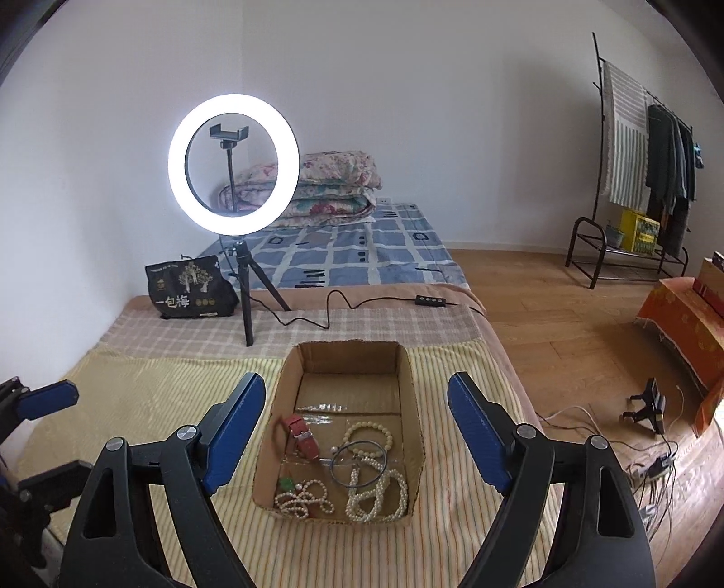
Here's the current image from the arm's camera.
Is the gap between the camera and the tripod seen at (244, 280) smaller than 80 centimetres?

Yep

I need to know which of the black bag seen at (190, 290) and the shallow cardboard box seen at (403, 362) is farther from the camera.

It would be the black bag.

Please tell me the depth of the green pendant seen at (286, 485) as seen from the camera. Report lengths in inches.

10.7 inches.

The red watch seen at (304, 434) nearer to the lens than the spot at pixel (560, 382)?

Yep

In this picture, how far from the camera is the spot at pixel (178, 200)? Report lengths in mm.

I'd say 425 millimetres.

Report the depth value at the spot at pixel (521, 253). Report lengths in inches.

Somewhere near 66.2 inches.

